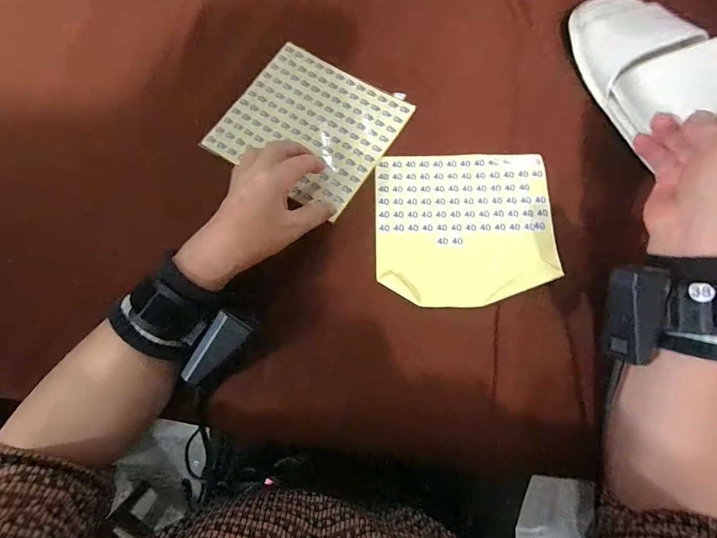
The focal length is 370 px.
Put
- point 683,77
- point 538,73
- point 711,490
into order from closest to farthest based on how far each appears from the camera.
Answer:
point 711,490, point 683,77, point 538,73

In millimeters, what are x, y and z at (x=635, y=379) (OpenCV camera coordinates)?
(213, 85, 282)

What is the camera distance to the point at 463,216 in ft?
1.176

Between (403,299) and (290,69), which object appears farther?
(290,69)

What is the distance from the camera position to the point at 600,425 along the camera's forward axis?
0.289m

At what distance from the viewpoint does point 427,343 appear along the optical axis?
13.00 inches

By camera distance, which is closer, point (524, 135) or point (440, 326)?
point (440, 326)

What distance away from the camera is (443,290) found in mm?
335

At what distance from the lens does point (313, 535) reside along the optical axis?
27.3cm

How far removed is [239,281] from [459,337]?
197 millimetres

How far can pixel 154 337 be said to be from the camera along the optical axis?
0.276 m

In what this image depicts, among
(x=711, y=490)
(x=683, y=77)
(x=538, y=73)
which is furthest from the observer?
(x=538, y=73)

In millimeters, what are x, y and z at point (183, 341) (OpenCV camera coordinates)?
(-138, 57, 288)

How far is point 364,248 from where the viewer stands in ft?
1.142

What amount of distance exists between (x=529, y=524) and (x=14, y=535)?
0.596m

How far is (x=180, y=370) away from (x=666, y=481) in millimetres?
364

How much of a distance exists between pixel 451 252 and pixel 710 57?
0.909 ft

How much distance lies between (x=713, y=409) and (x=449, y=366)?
17.8 cm

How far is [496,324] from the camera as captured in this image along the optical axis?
32.8 centimetres

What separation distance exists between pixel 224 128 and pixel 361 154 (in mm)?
147

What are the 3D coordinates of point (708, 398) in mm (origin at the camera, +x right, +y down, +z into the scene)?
(239, 88, 250)

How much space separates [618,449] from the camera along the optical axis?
0.281 m

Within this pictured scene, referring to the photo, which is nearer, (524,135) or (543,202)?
(543,202)
